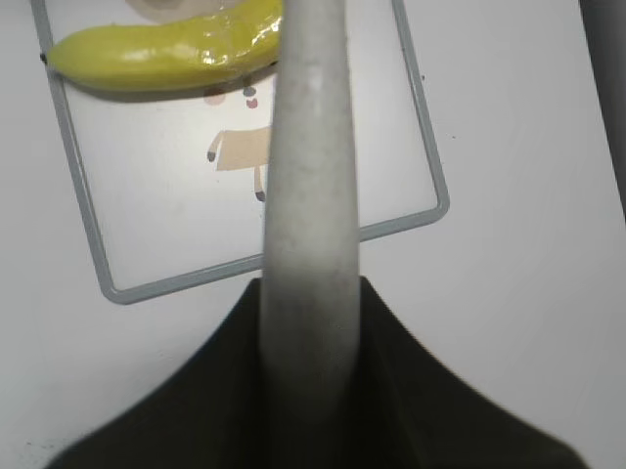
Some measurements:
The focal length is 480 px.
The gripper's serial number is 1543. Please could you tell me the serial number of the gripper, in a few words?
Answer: Serial number 1543
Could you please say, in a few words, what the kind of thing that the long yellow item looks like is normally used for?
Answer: Eating as food
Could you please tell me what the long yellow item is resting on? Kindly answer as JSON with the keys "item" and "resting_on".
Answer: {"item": "yellow banana", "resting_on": "white board with a grey frame"}
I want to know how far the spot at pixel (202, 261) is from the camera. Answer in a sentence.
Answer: The depth at the spot at pixel (202, 261) is 0.293 metres.
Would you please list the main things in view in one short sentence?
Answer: A yellow banana, a white board with a grey frame and a small drawing, and part of a grey and black gripper are in view.
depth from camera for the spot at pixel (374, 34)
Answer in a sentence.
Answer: The camera is separated from the spot at pixel (374, 34) by 0.304 metres.
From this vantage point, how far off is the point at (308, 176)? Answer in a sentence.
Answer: The camera sees the point at (308, 176) at a depth of 0.086 metres.
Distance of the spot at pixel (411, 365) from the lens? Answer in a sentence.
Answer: The z-distance from the camera to the spot at pixel (411, 365) is 0.079 metres.
